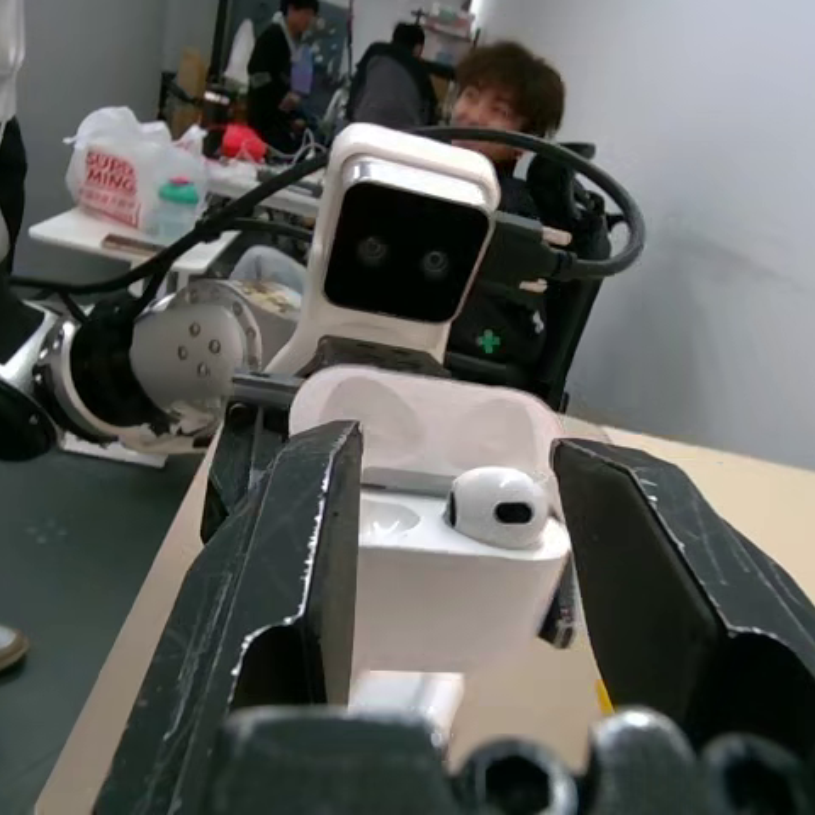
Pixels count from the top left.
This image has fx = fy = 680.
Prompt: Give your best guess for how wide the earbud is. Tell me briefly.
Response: Probably around 0.7 in.

